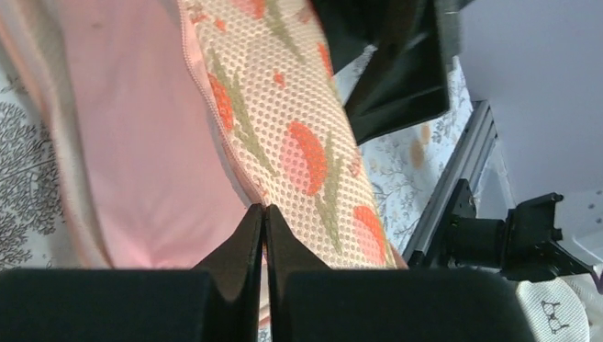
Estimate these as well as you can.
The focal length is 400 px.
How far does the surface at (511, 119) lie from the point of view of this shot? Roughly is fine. about 0.75 m
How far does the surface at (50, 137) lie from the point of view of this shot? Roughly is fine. about 0.19 m
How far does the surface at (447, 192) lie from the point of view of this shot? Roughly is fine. about 0.56 m
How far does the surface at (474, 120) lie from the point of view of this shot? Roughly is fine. about 0.70 m
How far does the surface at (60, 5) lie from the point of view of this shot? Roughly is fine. about 0.18 m
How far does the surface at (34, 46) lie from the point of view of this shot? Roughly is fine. about 0.17 m
